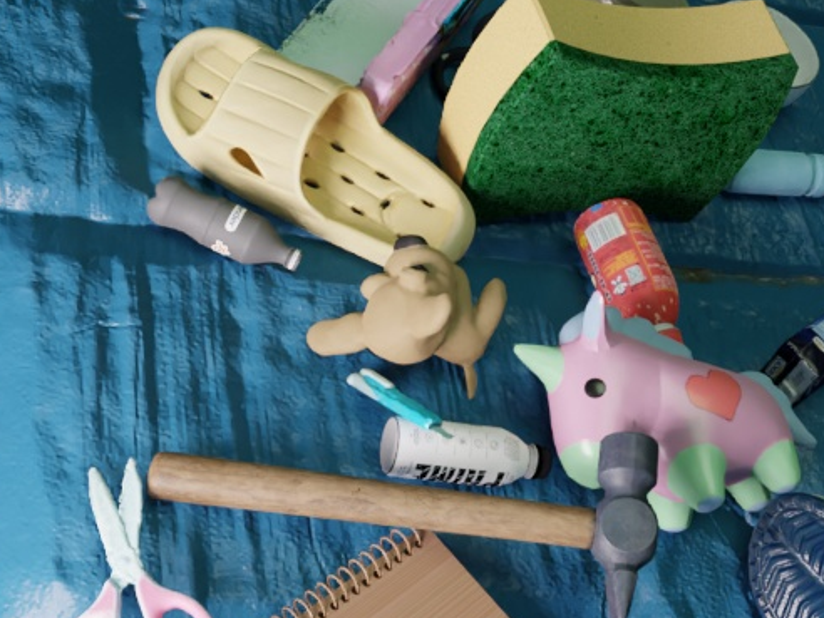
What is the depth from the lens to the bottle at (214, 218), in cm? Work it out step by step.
Edge pixels: (151, 196), (300, 259)
Physical size parallel to the image plane: about 11.5 cm
Size in the image = sqrt((300 - 151)^2 + (259 - 196)^2) = 162 px
Focal length: about 1540 px
Depth = focal length * physical size / size in the image = 1540 * 11.5 / 162 = 109.3 cm
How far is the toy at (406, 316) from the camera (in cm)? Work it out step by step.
Edge pixels: (307, 331), (476, 390)
Physical size parallel to the image plane: about 12.6 cm
Size in the image = sqrt((476 - 307)^2 + (390 - 331)^2) = 179 px
Depth = focal length * physical size / size in the image = 1540 * 12.6 / 179 = 108.4 cm
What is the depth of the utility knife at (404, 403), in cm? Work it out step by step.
Edge pixels: (352, 373), (451, 436)
Physical size parallel to the image plane: about 7.8 cm
Size in the image = sqrt((451 - 352)^2 + (436 - 373)^2) = 117 px
Depth = focal length * physical size / size in the image = 1540 * 7.8 / 117 = 102.7 cm
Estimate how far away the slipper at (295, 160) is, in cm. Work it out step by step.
Edge pixels: (159, 70), (473, 236)
Physical size parallel to the image plane: about 25.9 cm
Size in the image = sqrt((473 - 159)^2 + (236 - 70)^2) = 355 px
Depth = focal length * physical size / size in the image = 1540 * 25.9 / 355 = 112.4 cm
